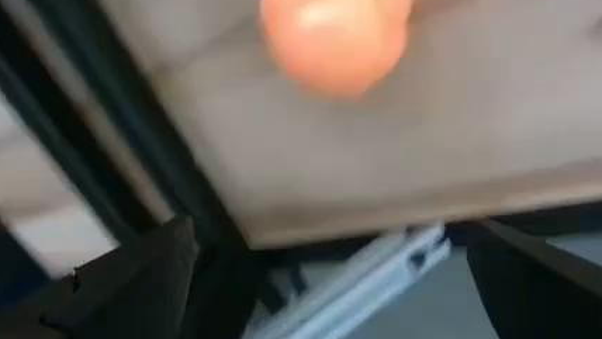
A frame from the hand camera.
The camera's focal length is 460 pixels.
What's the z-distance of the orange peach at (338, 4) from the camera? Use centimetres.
14.4 cm

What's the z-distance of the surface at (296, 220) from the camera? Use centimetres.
27.5 cm

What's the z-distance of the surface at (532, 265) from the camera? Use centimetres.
8.3 cm

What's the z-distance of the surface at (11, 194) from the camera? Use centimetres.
32.5 cm

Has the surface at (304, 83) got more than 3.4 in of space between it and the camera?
Yes

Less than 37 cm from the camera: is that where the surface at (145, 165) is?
Yes

